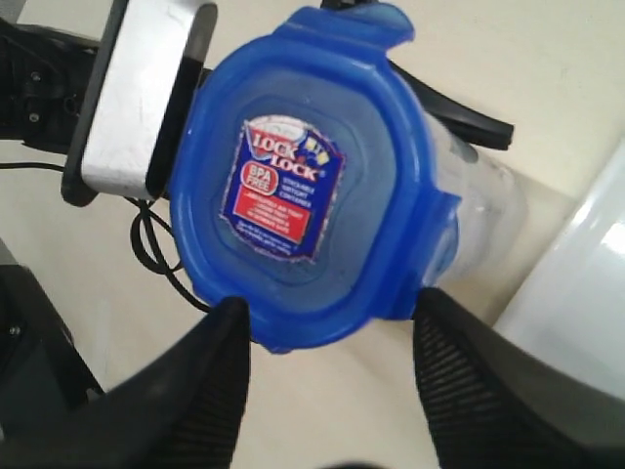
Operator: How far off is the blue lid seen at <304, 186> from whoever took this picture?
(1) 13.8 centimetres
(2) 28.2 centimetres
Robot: (1) 13.8 centimetres
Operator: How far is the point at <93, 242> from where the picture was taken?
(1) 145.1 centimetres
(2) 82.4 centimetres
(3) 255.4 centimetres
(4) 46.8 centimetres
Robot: (4) 46.8 centimetres
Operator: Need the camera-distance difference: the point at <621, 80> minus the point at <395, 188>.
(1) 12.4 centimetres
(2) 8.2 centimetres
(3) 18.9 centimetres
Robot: (1) 12.4 centimetres
